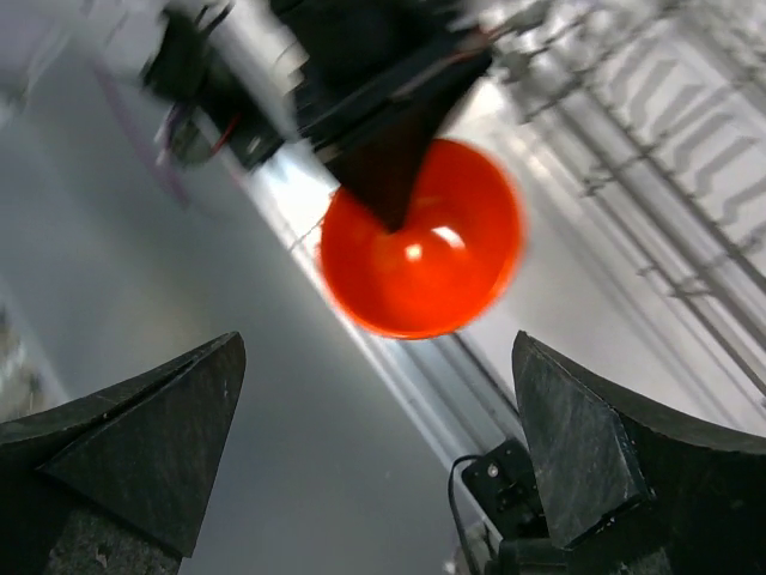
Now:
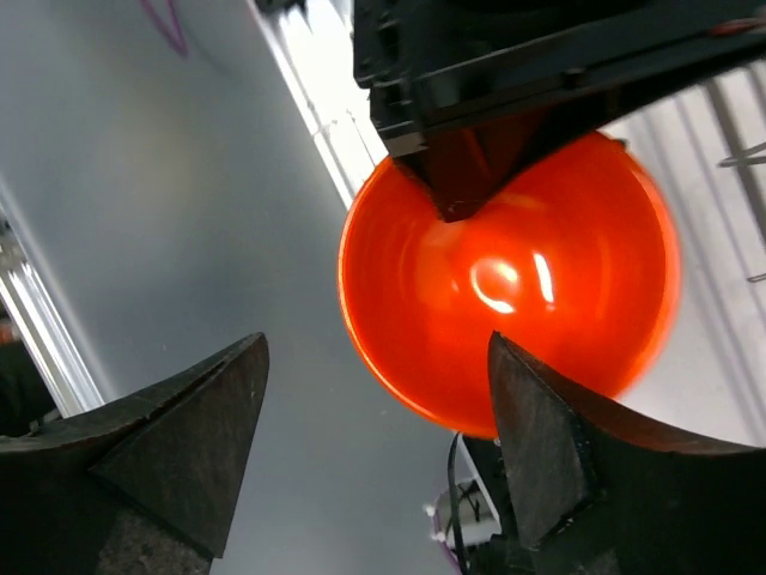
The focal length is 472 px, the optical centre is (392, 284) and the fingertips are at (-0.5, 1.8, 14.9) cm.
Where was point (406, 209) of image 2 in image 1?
[359, 232]
